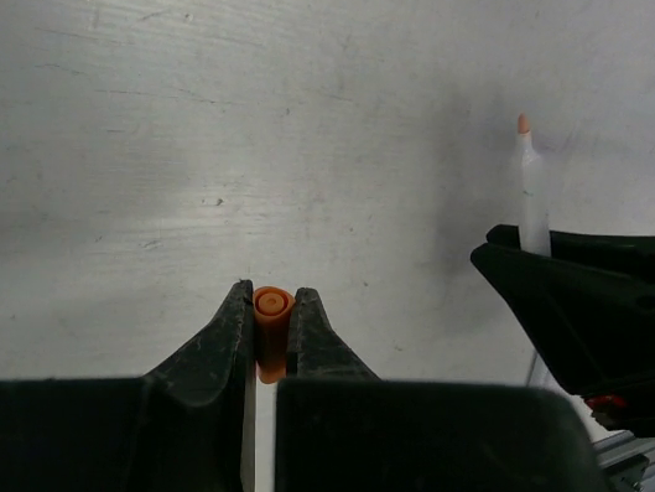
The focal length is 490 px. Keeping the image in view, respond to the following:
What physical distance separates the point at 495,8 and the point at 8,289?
0.240 metres

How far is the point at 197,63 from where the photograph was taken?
0.172 meters

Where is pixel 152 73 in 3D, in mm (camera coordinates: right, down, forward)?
(-61, -60, 165)

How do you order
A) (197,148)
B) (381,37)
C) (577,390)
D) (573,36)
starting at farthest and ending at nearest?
(573,36) → (577,390) → (381,37) → (197,148)

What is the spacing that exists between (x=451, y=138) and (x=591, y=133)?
0.114m

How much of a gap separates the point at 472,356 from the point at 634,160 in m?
0.172

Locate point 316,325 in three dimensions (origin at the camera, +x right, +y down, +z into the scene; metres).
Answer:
(-0.003, 0.018, 0.109)

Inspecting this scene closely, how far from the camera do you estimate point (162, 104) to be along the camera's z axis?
171 mm

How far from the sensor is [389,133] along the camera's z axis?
227mm

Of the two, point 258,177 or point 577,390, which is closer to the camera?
point 258,177

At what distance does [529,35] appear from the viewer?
247mm

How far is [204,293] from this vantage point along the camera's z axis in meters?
0.209

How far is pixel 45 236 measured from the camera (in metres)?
0.167

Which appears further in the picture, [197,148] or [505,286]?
[505,286]

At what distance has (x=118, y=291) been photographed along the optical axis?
7.43 inches

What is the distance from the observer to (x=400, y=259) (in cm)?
26.2

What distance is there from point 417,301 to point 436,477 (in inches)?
10.10

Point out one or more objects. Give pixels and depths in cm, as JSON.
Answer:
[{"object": "small orange pen cap", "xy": [271, 320], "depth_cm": 12.0}]
